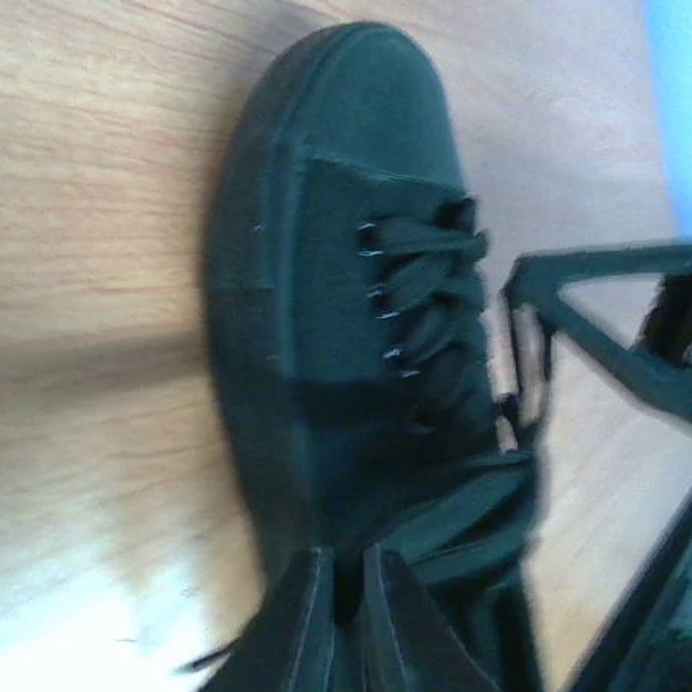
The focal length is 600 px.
**Question:** How far left or right should I steer the arm to line up with the shoe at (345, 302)?
**Answer:** left by 0.1 centimeters

**Question:** To aim straight at the shoe, how far up or down in the gripper's frame should the gripper travel?
**Answer:** up by 2.3 centimeters

**Question:** How far ahead of the fingertips is the shoe, measured along the gripper's pointing direction?
**Answer:** 7.3 centimeters

